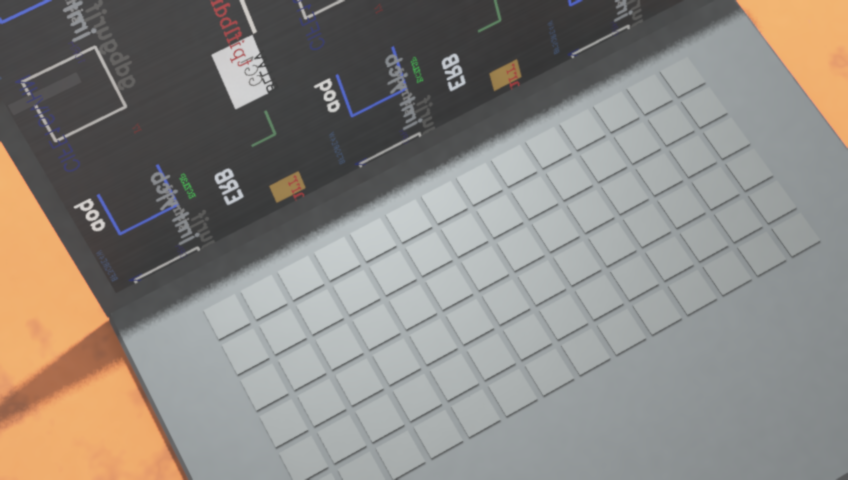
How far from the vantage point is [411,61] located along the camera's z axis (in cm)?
62.2

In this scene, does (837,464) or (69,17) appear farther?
(837,464)

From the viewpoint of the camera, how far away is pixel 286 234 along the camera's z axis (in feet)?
2.105

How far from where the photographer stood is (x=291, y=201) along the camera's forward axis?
25.10 inches

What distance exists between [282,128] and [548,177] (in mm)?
129

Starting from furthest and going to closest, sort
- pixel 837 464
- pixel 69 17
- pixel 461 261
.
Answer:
pixel 461 261
pixel 837 464
pixel 69 17

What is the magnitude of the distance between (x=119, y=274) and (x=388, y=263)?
12.2cm

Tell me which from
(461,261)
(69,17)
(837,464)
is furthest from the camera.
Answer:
(461,261)

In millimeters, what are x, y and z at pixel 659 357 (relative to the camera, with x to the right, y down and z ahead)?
(105, 53, 616)

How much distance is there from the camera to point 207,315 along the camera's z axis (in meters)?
0.627

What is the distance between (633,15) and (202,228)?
0.756 feet

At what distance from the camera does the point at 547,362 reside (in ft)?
2.017

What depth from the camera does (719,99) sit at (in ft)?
2.174

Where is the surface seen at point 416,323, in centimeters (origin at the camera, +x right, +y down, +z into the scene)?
(-0.3, 3.8, 62.3)

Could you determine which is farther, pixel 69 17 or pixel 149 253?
pixel 149 253

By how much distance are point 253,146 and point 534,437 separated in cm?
17.9

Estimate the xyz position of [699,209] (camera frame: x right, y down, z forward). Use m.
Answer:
(0.128, -0.014, 0.641)

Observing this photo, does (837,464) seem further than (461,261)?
No

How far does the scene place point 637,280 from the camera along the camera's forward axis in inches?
24.73

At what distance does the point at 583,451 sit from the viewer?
23.65 inches

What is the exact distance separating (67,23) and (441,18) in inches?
6.58

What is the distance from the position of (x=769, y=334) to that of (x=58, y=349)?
0.325m

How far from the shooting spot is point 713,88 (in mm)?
665
